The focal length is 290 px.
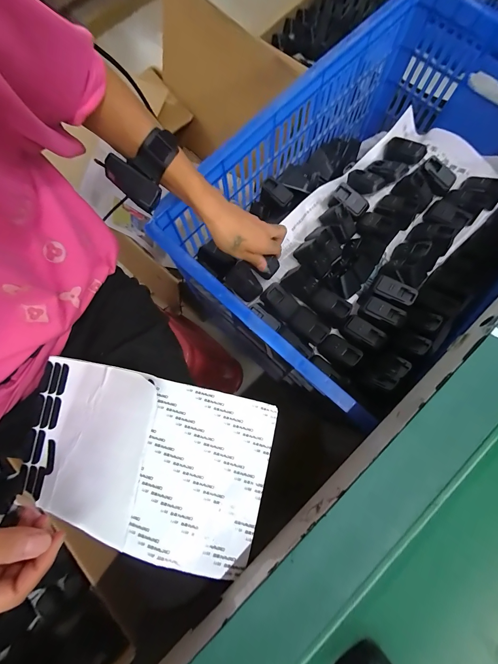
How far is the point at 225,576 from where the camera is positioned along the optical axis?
26.6 cm

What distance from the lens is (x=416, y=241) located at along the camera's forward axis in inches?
19.86

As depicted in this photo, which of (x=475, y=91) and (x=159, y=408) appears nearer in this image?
(x=159, y=408)

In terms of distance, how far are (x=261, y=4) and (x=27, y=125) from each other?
6.518 ft

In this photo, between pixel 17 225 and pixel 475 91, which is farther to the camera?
pixel 475 91

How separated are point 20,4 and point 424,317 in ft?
1.823

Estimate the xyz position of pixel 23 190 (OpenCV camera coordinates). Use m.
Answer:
(-0.220, -0.137, 0.277)

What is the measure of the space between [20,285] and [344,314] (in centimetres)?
41.2

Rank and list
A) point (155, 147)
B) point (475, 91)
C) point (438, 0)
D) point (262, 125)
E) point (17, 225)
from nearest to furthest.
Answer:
point (17, 225) → point (155, 147) → point (262, 125) → point (438, 0) → point (475, 91)

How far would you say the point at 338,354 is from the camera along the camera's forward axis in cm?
45.9

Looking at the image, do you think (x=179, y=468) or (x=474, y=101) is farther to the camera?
(x=474, y=101)

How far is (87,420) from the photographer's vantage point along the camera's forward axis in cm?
32.2

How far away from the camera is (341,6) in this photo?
1.078 metres

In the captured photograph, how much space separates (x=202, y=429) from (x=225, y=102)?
2.947 feet

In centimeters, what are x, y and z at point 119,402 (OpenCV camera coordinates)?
(-14.5, 8.0, 31.7)

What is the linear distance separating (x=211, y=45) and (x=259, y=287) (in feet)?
2.270

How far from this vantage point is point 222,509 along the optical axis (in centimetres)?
28.2

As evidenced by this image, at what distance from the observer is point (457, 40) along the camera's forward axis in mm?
528

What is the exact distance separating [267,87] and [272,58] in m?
0.056

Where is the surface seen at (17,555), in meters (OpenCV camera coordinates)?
(-0.183, 0.178, 0.222)

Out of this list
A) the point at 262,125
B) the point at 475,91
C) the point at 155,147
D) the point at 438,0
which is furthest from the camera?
the point at 475,91

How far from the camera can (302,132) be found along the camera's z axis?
0.553 metres

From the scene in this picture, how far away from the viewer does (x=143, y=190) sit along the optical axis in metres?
0.352
